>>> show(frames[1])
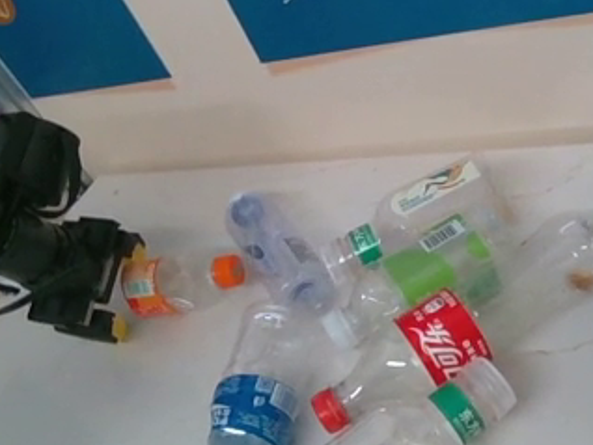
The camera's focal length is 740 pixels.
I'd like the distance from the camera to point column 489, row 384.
468 millimeters
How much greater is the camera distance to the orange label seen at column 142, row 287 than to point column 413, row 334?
183 millimeters
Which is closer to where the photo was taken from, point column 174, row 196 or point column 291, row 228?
Point column 291, row 228
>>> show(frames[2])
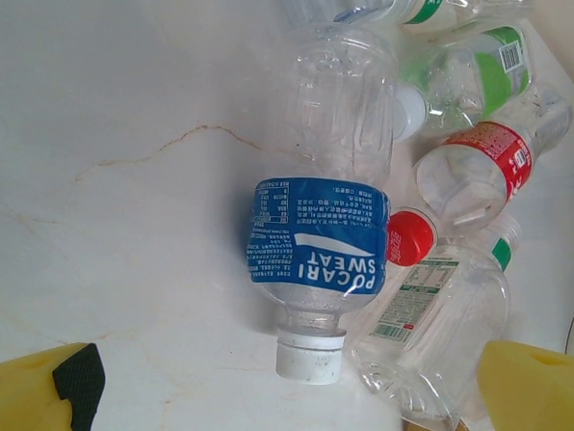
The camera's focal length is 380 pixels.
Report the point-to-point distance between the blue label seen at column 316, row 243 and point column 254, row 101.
90 millimeters
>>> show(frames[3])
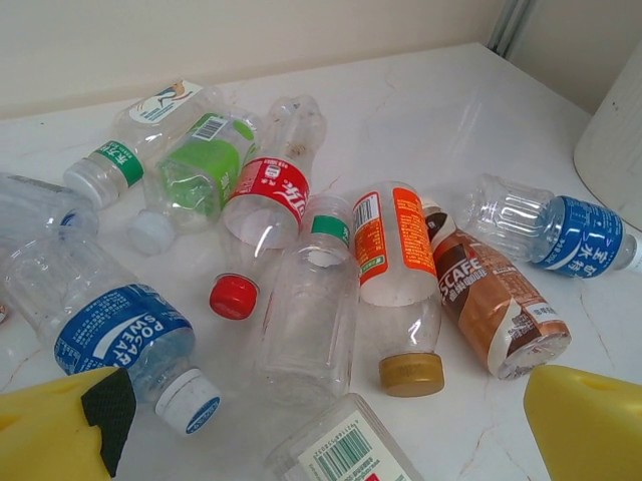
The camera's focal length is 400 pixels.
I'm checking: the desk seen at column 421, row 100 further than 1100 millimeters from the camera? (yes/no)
No
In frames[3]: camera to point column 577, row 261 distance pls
320 millimeters
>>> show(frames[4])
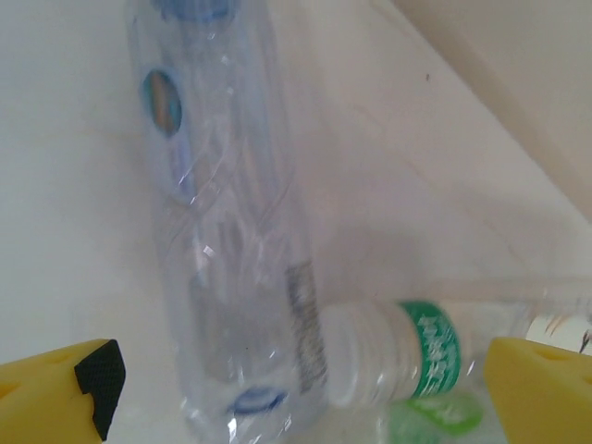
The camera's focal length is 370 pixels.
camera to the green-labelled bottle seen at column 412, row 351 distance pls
137 millimeters
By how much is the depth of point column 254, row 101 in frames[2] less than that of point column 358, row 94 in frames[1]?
525 millimeters
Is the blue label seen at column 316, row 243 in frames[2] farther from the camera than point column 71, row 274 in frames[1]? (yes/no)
No
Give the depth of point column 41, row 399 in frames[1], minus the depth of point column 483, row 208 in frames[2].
483 millimeters
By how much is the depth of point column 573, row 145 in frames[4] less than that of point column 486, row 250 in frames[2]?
37 millimeters
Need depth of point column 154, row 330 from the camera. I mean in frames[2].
165 millimeters
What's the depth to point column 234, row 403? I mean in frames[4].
119 millimeters
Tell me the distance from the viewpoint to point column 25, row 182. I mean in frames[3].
290 millimeters
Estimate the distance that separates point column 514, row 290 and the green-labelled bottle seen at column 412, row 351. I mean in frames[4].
123 millimeters
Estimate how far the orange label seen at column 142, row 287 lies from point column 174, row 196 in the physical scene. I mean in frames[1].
226 millimeters
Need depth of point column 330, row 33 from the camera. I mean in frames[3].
536 millimeters
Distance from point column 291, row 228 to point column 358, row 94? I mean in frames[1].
149 millimeters
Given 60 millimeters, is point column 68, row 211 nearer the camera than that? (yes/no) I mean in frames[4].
No
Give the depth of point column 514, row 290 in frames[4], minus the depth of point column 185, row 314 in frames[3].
-70 millimeters
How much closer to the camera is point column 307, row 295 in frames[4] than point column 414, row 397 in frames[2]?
79 millimeters
